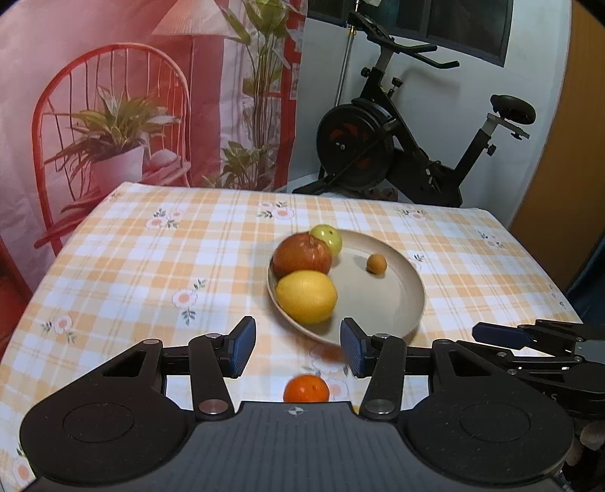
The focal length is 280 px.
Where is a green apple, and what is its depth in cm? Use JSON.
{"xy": [326, 233], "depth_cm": 36.3}
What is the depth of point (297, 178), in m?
1.68
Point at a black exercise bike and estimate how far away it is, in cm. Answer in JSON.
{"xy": [358, 154], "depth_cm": 136.4}
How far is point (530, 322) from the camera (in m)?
0.32
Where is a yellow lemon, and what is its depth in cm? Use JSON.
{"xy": [307, 296], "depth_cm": 27.2}
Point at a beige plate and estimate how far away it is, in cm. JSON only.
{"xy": [387, 303], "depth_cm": 33.6}
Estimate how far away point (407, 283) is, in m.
0.35
